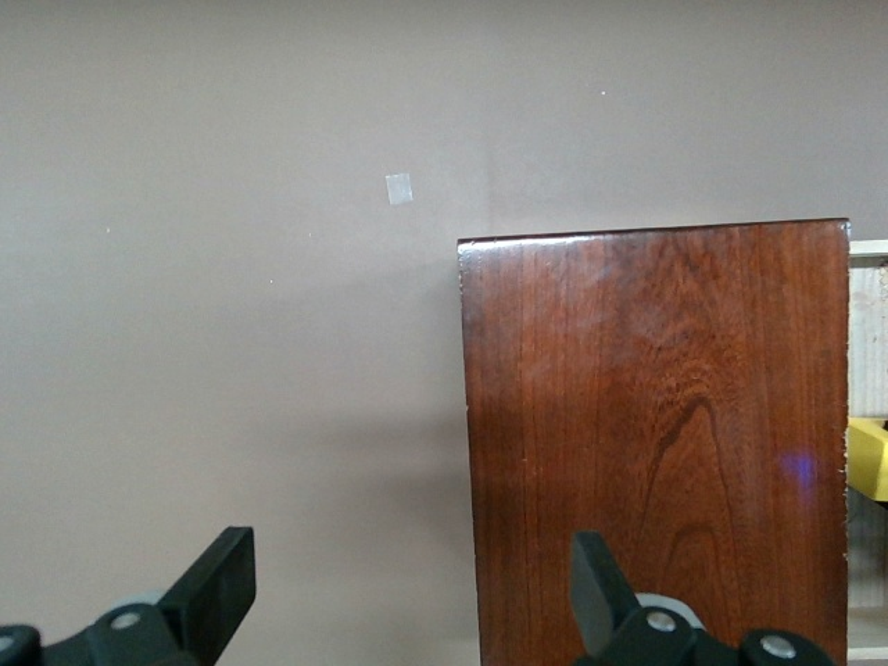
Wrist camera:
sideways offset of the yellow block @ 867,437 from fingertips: Right by 31.8 cm.
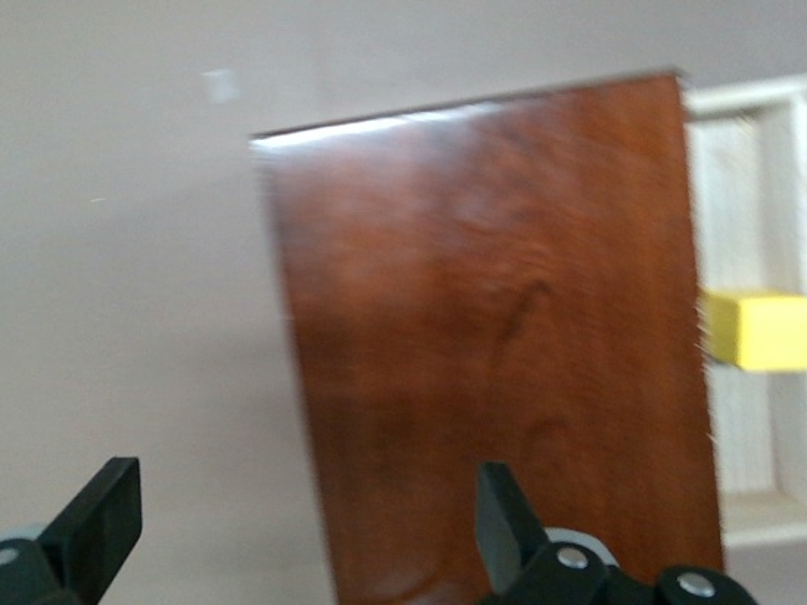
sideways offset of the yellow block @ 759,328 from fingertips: Right by 28.7 cm.
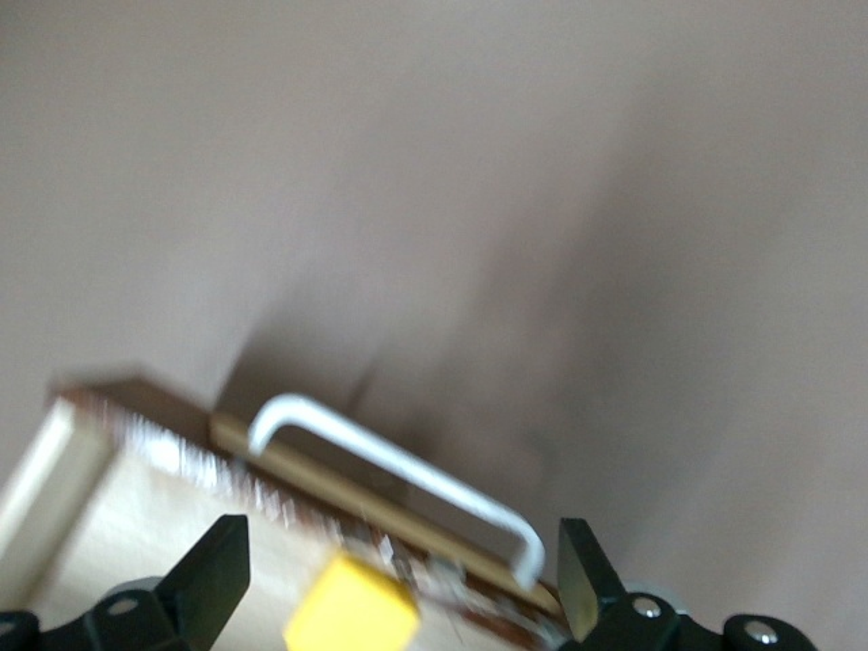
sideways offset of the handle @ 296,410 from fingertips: Left by 6.8 cm.
